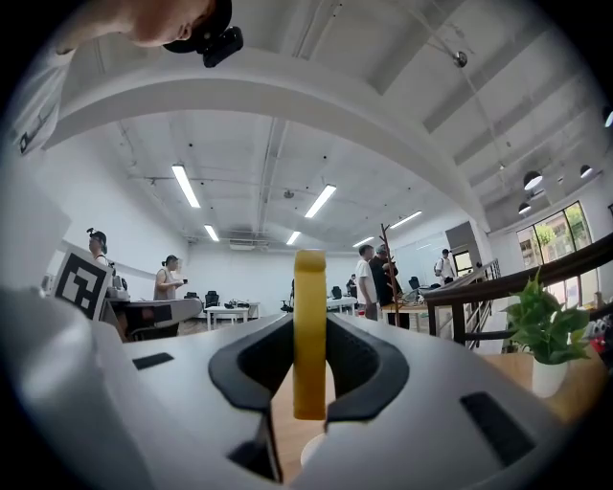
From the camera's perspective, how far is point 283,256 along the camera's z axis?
21.724ft

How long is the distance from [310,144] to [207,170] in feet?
7.456

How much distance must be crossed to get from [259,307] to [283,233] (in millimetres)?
3282

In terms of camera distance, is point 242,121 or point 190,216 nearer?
point 242,121

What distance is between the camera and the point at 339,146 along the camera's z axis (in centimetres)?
264.2

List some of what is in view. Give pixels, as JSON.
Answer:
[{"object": "bread", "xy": [310, 286]}]

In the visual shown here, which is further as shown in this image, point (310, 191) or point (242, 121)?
point (310, 191)

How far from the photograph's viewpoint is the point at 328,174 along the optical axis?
342.0 centimetres

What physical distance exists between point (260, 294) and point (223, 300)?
148.4 centimetres

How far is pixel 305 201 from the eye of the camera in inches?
171.41

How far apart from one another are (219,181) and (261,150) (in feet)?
4.178

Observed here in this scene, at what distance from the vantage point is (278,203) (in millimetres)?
4289

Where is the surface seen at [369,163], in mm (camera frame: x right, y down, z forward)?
(1428, -1943, 3074)

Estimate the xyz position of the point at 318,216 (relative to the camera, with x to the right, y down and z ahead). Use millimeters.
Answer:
(326, -1014, 5326)

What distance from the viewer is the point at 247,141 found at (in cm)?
215.1

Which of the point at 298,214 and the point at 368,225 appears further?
the point at 368,225

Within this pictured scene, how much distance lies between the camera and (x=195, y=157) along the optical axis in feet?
7.132

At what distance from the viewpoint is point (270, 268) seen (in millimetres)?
6217
